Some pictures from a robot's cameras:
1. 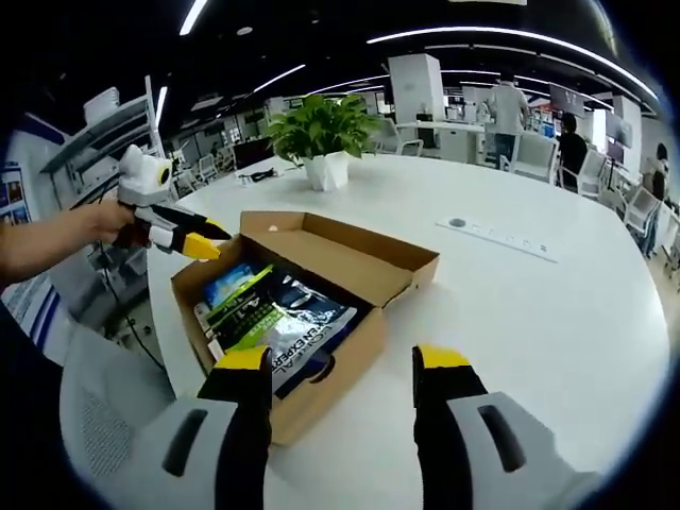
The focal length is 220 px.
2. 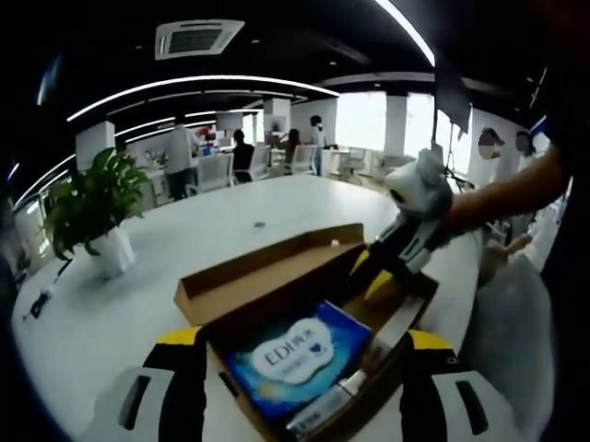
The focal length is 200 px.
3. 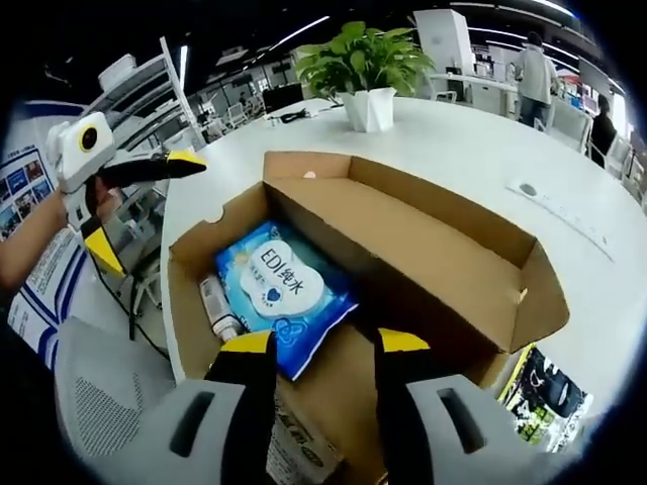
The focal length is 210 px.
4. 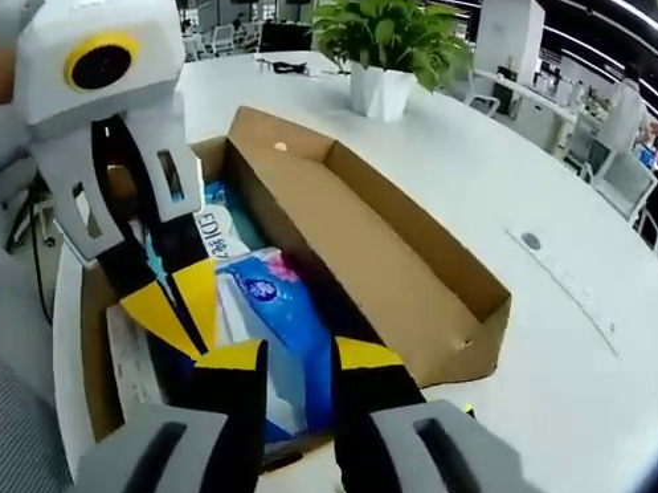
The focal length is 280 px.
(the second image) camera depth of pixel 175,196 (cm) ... 226.3
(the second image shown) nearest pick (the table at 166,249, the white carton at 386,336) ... white carton
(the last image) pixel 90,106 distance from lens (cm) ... 6.5
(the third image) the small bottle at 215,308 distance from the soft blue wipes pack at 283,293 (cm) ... 8.4
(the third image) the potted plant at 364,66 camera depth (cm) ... 36.5
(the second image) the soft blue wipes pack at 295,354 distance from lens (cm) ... 21.2
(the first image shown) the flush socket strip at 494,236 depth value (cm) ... 39.1
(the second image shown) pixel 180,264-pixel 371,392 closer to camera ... pixel 371,392
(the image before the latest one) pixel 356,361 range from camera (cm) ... 16.6
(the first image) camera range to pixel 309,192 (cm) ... 75.9
